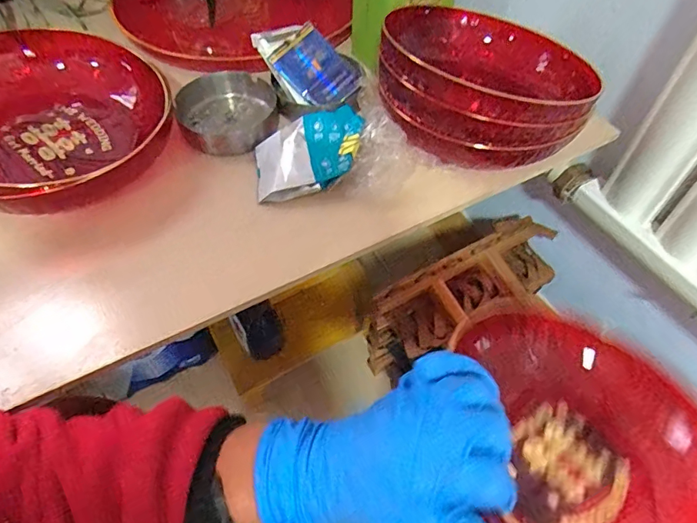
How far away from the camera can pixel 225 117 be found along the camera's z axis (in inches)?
19.90

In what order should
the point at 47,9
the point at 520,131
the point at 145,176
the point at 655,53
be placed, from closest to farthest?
the point at 520,131 → the point at 145,176 → the point at 655,53 → the point at 47,9

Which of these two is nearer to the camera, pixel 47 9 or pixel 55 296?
pixel 55 296

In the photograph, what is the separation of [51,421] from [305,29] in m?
0.409

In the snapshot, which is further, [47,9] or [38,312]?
[47,9]

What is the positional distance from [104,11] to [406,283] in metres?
0.547

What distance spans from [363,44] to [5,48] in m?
0.356

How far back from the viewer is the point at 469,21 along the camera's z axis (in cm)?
47.7

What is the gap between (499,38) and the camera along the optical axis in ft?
1.591

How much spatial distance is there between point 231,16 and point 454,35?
315mm

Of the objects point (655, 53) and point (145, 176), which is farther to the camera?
point (655, 53)

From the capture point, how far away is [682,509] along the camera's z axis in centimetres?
30.0

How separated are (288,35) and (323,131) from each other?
0.135 m

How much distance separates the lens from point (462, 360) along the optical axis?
0.952ft

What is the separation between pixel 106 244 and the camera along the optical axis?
443mm

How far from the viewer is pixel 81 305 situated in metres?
0.485

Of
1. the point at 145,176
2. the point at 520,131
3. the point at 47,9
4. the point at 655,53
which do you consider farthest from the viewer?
the point at 47,9

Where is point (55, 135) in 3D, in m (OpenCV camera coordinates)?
(-0.279, -0.120, 0.453)

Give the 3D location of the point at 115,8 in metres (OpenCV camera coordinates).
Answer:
(-0.311, -0.336, 0.635)

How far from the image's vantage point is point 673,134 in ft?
1.643

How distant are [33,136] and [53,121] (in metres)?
0.028

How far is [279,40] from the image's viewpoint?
0.500 meters

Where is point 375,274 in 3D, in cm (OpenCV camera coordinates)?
(5.0, 2.6, 90.5)
